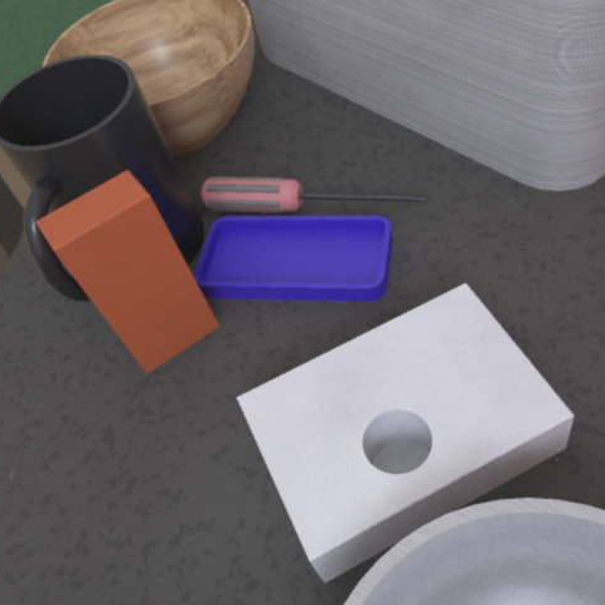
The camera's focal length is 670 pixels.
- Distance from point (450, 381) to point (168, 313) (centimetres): 14
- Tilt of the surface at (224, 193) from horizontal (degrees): 50
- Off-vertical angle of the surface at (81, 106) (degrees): 0
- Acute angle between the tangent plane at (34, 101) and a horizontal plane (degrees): 90
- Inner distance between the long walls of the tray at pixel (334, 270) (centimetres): 4
